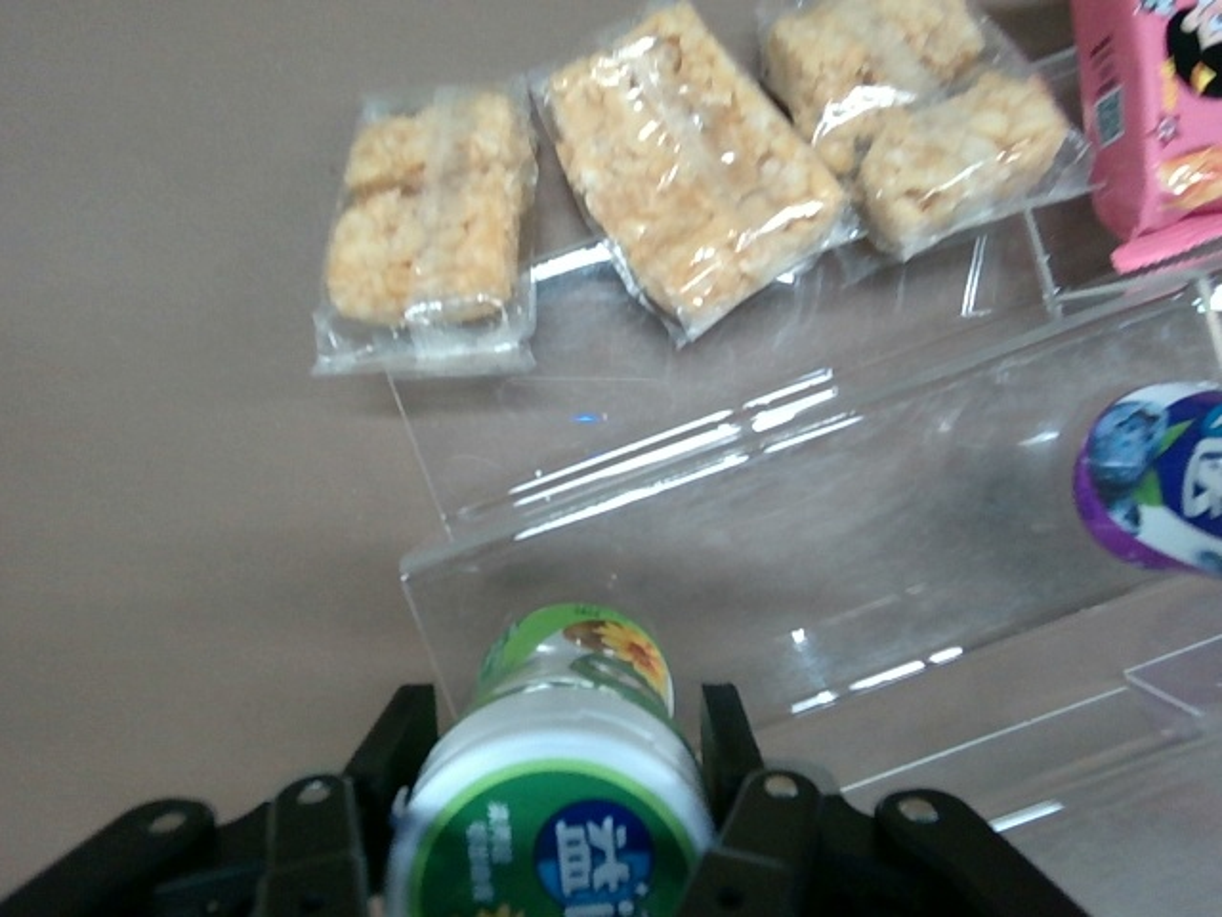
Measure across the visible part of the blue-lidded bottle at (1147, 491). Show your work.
Physical span ≈ 4.5 cm
Opposite edges: (1147, 388), (1147, 566)
Span in pixels = 566 - 388 = 178 px
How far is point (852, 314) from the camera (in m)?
0.281
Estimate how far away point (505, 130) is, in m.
0.249
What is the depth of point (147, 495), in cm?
28.5
